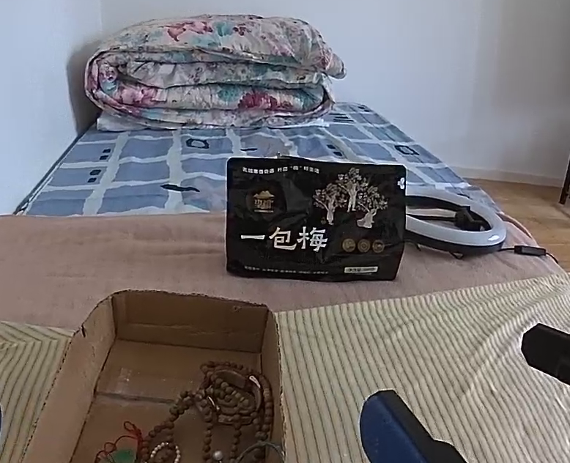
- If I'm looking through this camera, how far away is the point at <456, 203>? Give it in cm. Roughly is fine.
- ~85 cm.
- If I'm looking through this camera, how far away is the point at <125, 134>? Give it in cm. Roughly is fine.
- ~119 cm.
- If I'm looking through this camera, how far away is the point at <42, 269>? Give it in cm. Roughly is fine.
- ~54 cm.
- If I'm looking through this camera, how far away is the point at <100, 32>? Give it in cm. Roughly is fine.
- ~143 cm.
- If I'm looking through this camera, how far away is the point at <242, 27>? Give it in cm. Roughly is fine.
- ~118 cm.
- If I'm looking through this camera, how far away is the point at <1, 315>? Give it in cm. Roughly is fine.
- ~45 cm.
